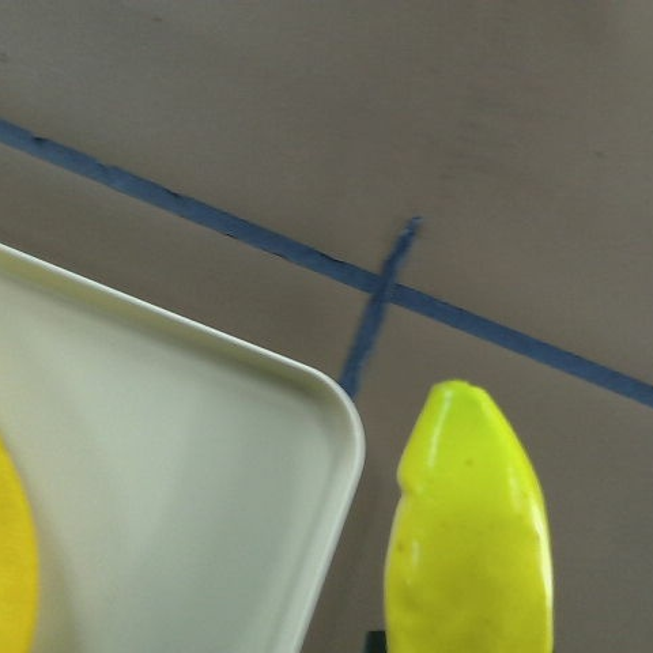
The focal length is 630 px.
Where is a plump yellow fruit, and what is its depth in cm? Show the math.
Pixel: (468, 565)
Edges: (395, 516), (546, 516)
Apparent size = 546 - 395 = 151 px
Physical size ≈ 3.4 cm
Distance = focal length × physical size / apparent size = 630 × 3.4 / 151 = 14.2 cm
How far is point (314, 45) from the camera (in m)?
0.311
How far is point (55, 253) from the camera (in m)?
0.272
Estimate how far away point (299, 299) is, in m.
0.284
